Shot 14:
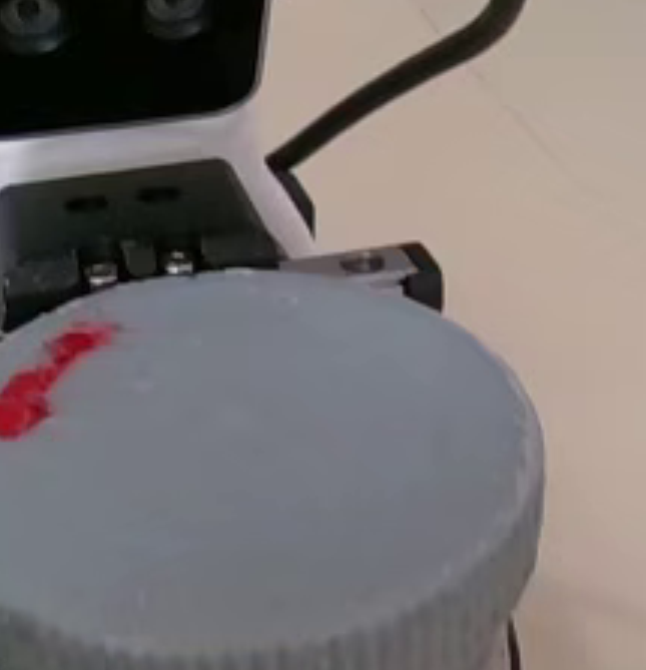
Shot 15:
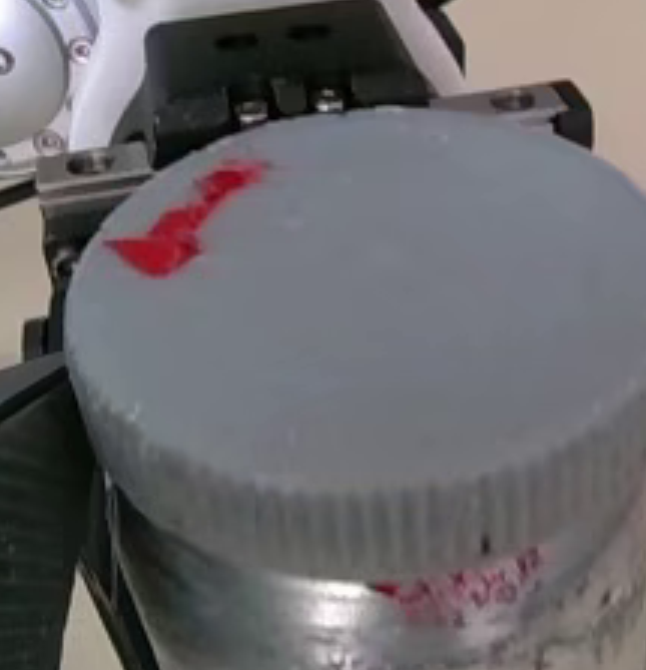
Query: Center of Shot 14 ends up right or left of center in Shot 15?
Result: right
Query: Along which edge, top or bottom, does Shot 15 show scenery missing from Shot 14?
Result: bottom
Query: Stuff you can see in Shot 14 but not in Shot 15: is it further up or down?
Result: up
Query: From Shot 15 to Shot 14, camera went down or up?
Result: up
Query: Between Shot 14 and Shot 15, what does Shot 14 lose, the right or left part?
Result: left
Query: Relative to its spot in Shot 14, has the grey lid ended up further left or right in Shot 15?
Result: right
